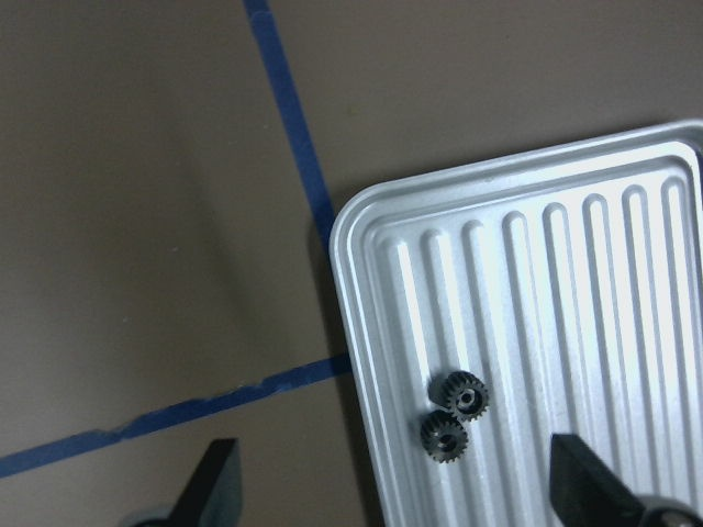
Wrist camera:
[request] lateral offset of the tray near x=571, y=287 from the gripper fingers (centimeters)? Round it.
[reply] right: 9
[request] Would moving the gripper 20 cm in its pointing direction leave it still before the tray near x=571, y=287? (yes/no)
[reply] no
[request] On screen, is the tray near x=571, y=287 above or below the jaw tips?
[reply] above
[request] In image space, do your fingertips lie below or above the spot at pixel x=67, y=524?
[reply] above
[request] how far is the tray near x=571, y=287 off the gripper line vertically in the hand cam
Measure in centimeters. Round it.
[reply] up: 4
